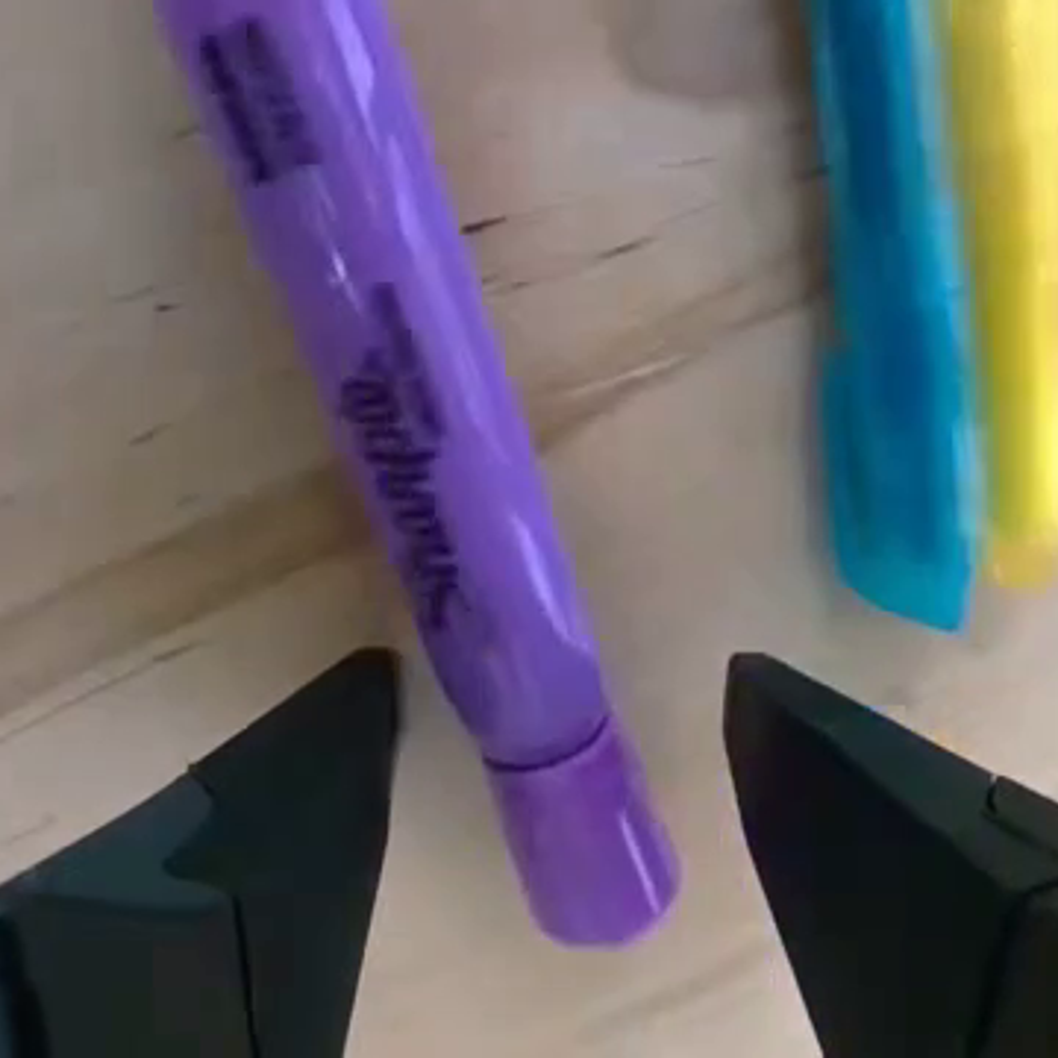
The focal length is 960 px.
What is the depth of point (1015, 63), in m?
0.09
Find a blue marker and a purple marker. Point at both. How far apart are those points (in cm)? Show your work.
Blue marker: pixel (894, 327), depth ≈ 9.6 cm
Purple marker: pixel (427, 501), depth ≈ 8.6 cm
Difference in the image plane ≈ 5.0 cm
Depth difference = 9.6 - 8.6 = 1.0 cm
Straight-line distance = sqrt(difference in the image plane^2 + depth difference^2) = sqrt(5.0^2 + 1.0^2) = 5.1 cm
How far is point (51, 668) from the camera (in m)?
0.10
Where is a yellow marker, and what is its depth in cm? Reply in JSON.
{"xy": [1012, 268], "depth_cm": 9.4}
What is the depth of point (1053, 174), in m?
0.09
